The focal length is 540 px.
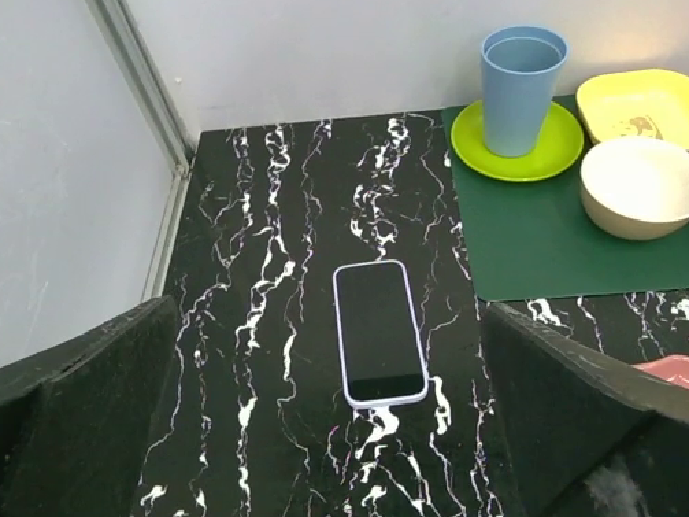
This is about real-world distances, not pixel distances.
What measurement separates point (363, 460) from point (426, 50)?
0.47 m

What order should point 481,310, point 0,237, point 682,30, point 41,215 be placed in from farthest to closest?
point 682,30 → point 481,310 → point 41,215 → point 0,237

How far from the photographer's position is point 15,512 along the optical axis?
74 mm

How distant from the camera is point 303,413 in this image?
488mm

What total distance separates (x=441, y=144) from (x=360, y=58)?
146 mm

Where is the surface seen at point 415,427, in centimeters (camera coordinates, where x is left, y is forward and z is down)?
(-6.2, 47.0, 14.6)

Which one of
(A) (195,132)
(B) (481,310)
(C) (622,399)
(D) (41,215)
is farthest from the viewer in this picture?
(A) (195,132)

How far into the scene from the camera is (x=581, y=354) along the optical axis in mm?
103

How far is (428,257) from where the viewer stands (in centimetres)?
57.2

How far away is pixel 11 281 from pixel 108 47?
0.985ft

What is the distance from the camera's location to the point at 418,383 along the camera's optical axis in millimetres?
492

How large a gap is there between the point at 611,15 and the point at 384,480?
55.8cm

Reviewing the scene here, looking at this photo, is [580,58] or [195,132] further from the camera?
[195,132]

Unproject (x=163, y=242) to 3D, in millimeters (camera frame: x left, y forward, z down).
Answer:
(216, 634, -20)

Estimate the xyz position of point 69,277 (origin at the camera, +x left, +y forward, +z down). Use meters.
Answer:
(0.257, 0.491, 0.018)

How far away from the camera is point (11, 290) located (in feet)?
1.37

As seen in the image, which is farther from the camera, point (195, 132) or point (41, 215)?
point (195, 132)

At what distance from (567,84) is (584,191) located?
22.0cm

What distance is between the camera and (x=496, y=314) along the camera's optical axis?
139 millimetres

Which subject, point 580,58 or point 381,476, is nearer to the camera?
point 381,476

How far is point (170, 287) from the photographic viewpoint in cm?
58.9

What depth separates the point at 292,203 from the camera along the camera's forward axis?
641 mm

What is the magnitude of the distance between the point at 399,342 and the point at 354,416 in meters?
0.08
